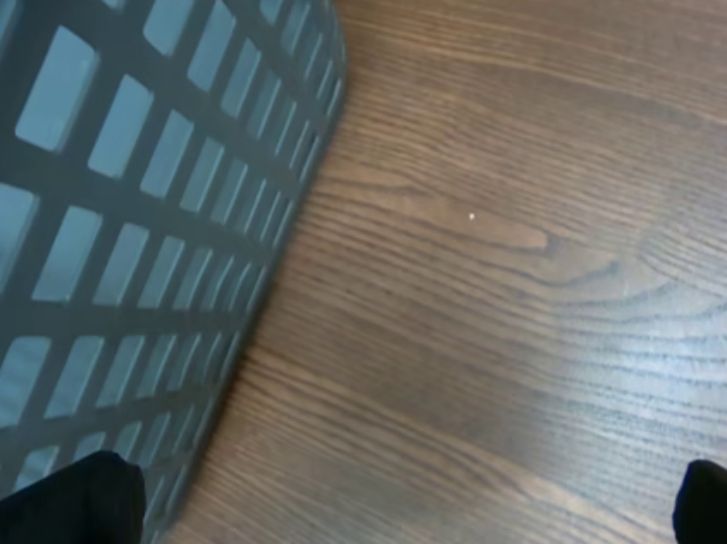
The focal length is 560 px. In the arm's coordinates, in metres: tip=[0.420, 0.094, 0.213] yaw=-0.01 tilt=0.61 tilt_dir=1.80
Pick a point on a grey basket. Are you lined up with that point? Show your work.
Grey basket: pixel (97, 114)
Going straight down, the gripper lands at: (463, 401)
Offset right in the image ≈ -0.081 m
Offset up in the image ≈ 0.082 m
Image right, in the arm's axes = (cos(yaw), sin(yaw)) = (cos(-0.01), sin(-0.01)) = (1.000, -0.010)
Image up, in the arm's axes = (-sin(yaw), cos(yaw)) = (0.010, 1.000)
Move = offset right × image right + offset up × image up = -0.081 × (1.000, -0.010) + 0.082 × (0.010, 1.000) = (-0.080, 0.083) m
Goal = tip + move = (0.420, 0.094) + (-0.080, 0.083) = (0.340, 0.177) m
Length of the move = √((-0.080)² + 0.083²) = 0.115 m
Lined up (within 0.02 m)? 0.115 ≥ 0.02, so no
